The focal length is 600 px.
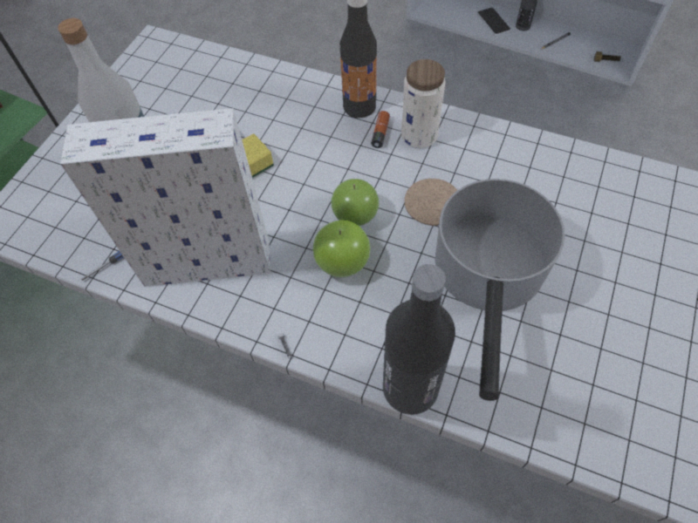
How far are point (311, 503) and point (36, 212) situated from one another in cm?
87.0

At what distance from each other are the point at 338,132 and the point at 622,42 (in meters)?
1.571

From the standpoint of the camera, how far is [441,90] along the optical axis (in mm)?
921

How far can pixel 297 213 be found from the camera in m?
0.961

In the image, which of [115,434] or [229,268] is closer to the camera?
[229,268]

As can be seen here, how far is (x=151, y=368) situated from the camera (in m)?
1.569

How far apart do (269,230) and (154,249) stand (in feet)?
0.630

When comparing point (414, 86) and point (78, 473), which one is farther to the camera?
point (78, 473)

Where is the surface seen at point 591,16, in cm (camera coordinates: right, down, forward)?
(85.9, -86.9, 212.1)

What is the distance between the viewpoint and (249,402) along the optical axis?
1.513 metres

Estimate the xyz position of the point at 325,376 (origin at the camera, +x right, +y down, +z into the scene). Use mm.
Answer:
(-33, 157, 820)

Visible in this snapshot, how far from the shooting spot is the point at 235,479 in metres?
1.417

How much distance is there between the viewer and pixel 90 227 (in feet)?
3.151

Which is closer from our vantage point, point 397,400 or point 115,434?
point 397,400

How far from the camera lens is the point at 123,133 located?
2.218 ft

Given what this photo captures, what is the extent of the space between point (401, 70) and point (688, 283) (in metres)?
1.464

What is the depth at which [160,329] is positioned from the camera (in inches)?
64.02
